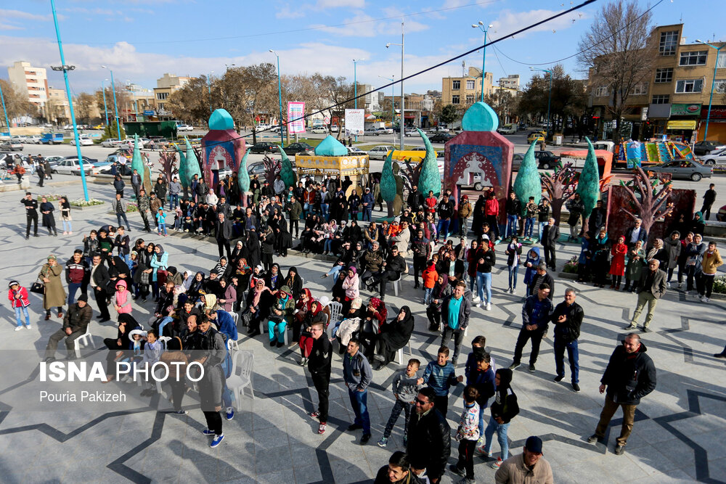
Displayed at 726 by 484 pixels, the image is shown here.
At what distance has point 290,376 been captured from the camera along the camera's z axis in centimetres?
785

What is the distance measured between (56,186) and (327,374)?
30.2 metres

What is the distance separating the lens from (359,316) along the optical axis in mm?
8227

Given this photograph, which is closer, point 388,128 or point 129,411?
point 129,411

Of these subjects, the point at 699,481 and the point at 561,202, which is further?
the point at 561,202

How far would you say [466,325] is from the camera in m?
7.80

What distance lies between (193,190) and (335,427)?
55.0 ft

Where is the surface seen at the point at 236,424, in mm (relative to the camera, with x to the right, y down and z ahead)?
(-1856, 2680, 6637)

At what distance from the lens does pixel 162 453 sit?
606 cm

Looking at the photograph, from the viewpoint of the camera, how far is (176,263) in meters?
13.8

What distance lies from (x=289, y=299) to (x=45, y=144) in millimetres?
68925

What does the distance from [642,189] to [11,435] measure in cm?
1456

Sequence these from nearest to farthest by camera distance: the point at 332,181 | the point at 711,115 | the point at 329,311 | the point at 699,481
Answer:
the point at 699,481
the point at 329,311
the point at 332,181
the point at 711,115

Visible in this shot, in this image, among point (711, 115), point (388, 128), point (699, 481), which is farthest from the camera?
point (388, 128)

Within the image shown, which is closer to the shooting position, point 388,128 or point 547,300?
point 547,300

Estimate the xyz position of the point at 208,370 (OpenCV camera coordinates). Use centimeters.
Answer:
(-198, 165, 581)

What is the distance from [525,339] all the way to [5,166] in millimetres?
41188

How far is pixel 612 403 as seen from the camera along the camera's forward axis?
19.1 feet

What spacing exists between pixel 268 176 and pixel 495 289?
524 inches

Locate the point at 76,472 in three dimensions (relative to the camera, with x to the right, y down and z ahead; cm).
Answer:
(-366, 294, 579)

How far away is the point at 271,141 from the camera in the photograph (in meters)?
59.0

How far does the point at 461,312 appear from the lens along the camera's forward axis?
7.72m

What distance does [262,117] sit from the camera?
5975cm
